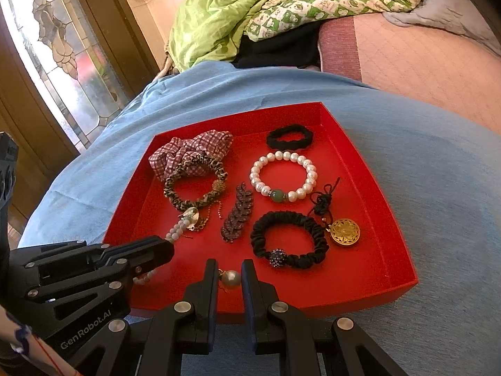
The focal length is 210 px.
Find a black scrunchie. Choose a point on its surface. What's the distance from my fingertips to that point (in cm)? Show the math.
Where the fingertips would meet: at (228, 268), depth ≈ 12.9 cm
Black scrunchie: at (272, 218), depth ≈ 17.1 cm
Forward = object depth - fingertip depth = 17.1 - 12.9 = 4.2 cm
Right of the fingertips ≈ 3.6 cm
Down from the fingertips ≈ -2.9 cm
Total distance = √(forward² + right² + down²) = √(4.2² + 3.6² + (-2.9)²) = 6.2 cm
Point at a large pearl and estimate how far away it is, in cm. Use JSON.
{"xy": [229, 278], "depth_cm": 11.8}
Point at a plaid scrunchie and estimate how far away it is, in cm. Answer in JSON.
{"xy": [214, 143], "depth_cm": 23.4}
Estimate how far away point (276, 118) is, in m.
0.26
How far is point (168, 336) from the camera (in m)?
0.06
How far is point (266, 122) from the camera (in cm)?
26.3
